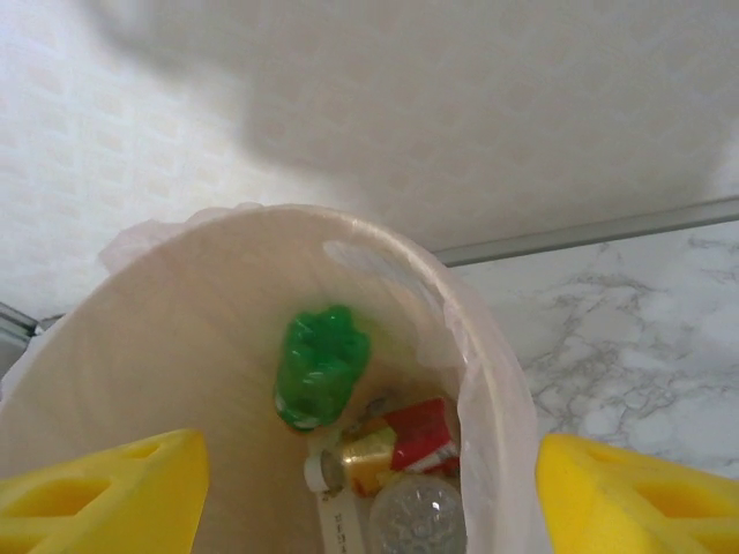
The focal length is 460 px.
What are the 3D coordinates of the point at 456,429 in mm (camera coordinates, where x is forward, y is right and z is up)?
(339, 65, -112)

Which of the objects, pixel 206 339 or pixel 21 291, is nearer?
pixel 206 339

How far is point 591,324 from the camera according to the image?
468mm

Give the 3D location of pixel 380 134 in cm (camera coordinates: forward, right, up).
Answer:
(43.3, 1.1, 14.0)

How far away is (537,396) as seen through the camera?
447 millimetres

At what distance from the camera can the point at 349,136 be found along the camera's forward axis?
436mm

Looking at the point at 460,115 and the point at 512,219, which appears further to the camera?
the point at 512,219

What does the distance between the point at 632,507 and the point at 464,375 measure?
0.116 meters

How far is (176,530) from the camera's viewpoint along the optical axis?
0.266 feet

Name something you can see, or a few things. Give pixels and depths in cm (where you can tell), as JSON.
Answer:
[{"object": "red-labelled bottle", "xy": [422, 433], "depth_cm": 34.3}, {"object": "clear bottle", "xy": [404, 514]}]

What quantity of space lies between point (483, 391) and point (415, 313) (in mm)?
106

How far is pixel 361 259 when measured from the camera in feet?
0.861

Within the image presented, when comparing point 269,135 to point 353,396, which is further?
point 269,135

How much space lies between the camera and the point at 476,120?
1.380 feet

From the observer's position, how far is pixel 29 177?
482mm

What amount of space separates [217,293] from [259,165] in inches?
8.17

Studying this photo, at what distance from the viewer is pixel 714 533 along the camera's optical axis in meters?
0.057

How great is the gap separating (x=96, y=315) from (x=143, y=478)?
23.3 centimetres
